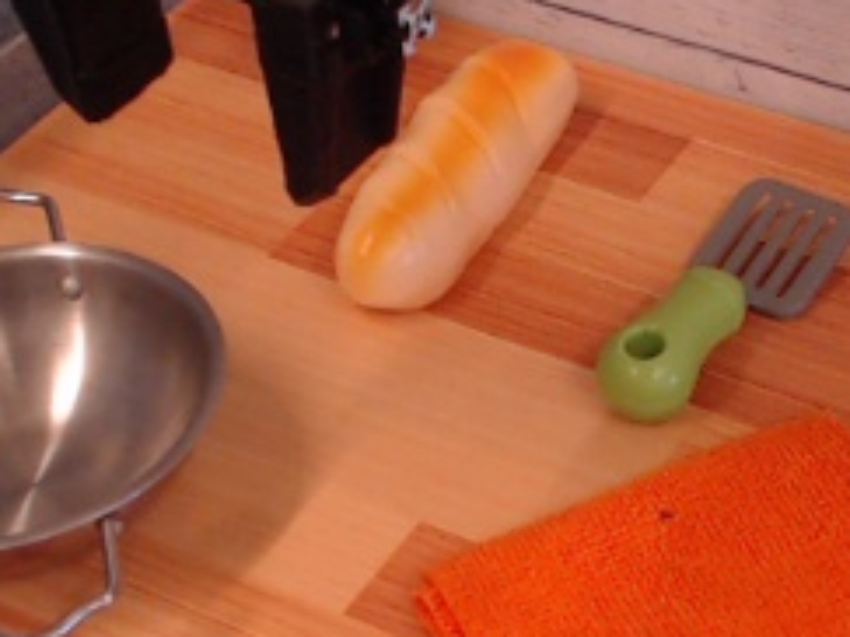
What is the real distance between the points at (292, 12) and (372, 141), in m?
0.047
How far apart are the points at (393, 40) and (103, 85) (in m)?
0.083
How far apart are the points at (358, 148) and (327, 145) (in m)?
0.019
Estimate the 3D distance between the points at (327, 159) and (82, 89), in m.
0.062
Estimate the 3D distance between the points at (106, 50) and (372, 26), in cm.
7.7
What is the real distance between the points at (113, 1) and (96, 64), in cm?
1.3
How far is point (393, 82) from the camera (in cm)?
40.9
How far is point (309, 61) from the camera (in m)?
0.380
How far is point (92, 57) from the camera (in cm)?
42.4
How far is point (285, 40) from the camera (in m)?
0.380
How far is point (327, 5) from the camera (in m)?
0.373
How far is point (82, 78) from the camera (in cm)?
42.4
